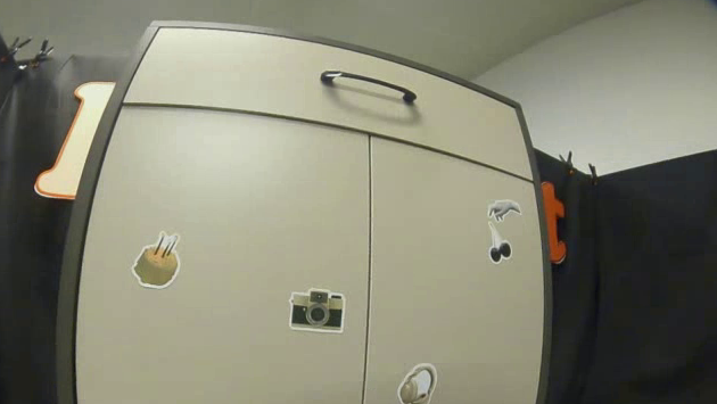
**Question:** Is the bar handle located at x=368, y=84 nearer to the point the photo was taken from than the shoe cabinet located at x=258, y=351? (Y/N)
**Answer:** N.

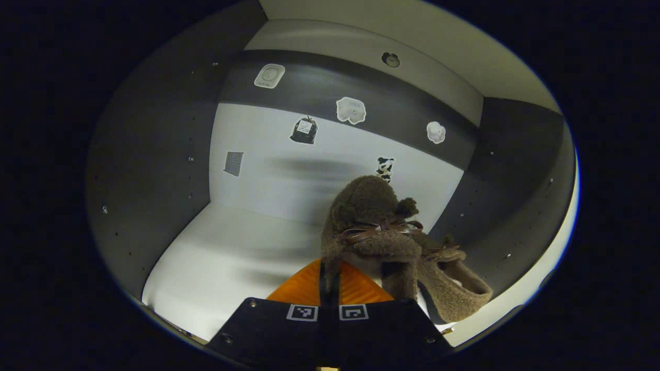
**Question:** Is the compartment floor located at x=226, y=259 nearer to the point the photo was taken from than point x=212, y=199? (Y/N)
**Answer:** Y.

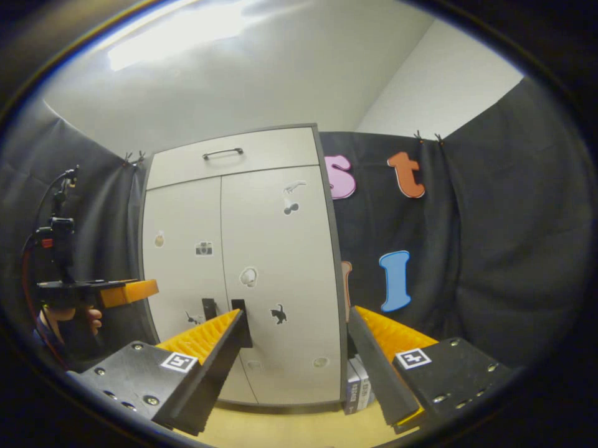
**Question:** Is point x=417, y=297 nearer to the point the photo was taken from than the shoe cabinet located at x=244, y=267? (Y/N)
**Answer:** N.

